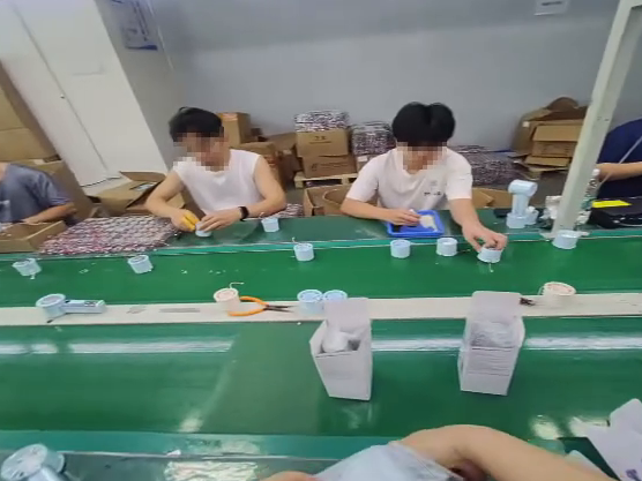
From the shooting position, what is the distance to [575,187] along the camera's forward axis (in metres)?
1.020

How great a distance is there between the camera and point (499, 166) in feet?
11.649

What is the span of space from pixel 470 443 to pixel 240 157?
1.433 metres

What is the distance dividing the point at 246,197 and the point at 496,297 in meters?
1.198

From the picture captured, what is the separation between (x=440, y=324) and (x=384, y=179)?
0.834 meters

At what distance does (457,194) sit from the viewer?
4.434 feet

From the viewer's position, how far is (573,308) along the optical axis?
82.2 cm

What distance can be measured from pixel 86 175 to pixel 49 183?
2547 mm

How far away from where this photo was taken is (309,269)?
1.139m

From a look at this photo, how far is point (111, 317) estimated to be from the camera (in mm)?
961

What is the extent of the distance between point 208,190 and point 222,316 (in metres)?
0.929

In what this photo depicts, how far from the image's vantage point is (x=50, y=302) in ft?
3.112

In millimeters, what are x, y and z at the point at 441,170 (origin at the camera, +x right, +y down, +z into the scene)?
(457, -358, 1376)

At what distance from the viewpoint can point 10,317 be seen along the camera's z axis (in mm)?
983

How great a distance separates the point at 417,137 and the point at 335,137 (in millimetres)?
2449

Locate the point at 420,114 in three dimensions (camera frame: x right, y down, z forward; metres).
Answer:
(0.318, -0.534, 1.141)

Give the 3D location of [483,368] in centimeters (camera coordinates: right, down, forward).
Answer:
(27.1, 28.1, 62.6)

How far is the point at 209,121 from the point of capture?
120.8cm
